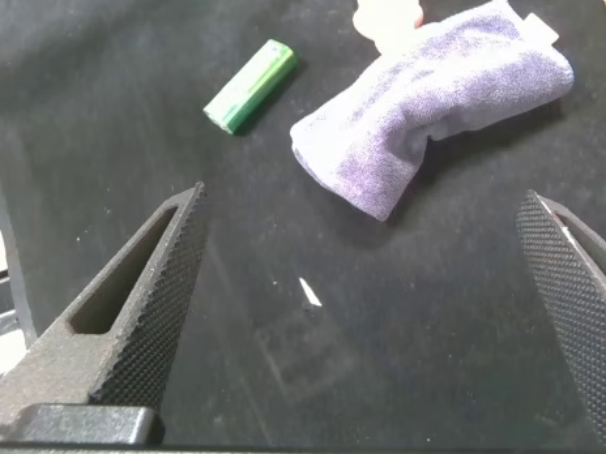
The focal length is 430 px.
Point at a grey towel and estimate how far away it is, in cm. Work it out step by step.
Location: (474, 73)
Edge pixels: (319, 182), (529, 35)
Size in the image = sqrt((529 - 319)**2 + (182 - 35)**2) = 256 px
True size ~ 16.0 cm
Distance from the camera = focal length * true size / size in the image = 430 * 16.0 / 256 = 26.9 cm
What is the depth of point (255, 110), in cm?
33.8
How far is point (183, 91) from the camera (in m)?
0.370
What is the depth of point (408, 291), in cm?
25.0
